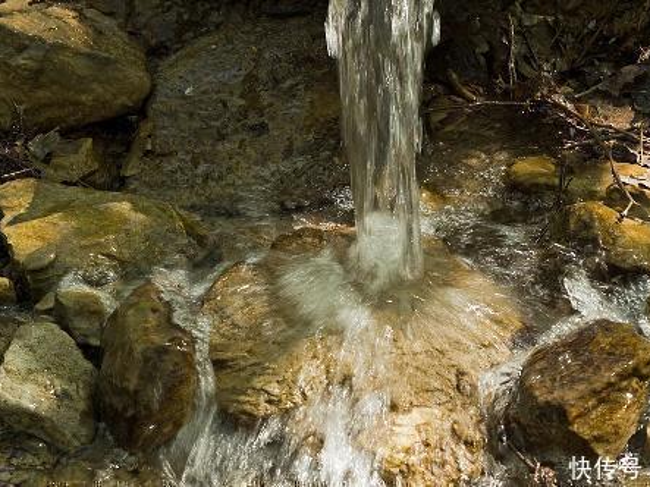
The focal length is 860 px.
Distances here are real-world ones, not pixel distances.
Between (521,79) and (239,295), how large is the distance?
7.07ft

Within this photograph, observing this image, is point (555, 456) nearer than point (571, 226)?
Yes

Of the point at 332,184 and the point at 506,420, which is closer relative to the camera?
the point at 506,420

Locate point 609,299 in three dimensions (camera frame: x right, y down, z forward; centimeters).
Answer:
(121, 24, 371)

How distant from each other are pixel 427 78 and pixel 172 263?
1.94 m

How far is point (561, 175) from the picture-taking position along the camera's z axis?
4.27 metres

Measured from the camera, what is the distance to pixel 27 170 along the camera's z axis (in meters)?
4.48

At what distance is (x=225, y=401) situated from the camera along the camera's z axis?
331 centimetres

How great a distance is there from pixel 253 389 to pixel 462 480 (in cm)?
85

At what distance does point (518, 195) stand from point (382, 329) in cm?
130

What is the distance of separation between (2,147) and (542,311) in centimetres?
290

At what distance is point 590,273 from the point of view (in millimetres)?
3831

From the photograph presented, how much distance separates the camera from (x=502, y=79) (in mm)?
4819

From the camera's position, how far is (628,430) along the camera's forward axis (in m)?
3.07

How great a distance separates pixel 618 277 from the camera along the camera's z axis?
12.4 feet

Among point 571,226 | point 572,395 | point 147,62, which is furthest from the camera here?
point 147,62

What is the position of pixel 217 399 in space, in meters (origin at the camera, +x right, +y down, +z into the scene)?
(-0.41, 0.60, 3.33)

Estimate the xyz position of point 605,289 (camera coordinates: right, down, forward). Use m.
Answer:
(1.21, 0.20, 3.76)

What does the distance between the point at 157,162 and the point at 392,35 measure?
147 cm

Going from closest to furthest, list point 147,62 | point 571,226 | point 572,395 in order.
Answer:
point 572,395
point 571,226
point 147,62

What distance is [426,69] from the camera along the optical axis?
498 cm

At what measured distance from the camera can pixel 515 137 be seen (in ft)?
15.3
